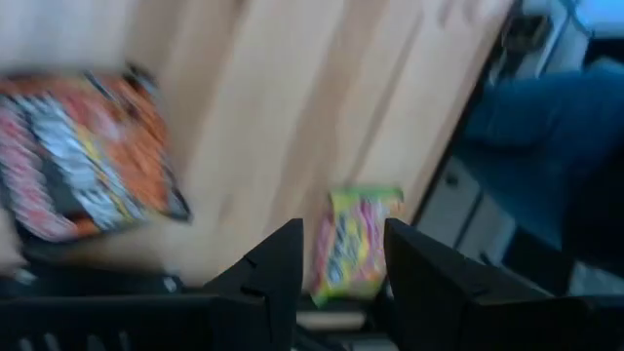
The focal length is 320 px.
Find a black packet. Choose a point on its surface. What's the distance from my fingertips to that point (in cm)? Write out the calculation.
Where the fingertips would meet: at (344, 234), depth ≈ 11.0 cm
Black packet: at (83, 167), depth ≈ 21.7 cm
Ahead = object depth − fingertip depth = 21.7 − 11.0 = 10.7 cm
Right of the fingertips ≈ -17.2 cm
Down from the fingertips ≈ -2.7 cm
Distance = √(ahead² + right² + down²) = √(10.7² + (-17.2)² + (-2.7)²) = 20.4 cm
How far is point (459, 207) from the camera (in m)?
1.89
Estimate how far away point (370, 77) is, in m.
0.36
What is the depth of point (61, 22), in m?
0.22
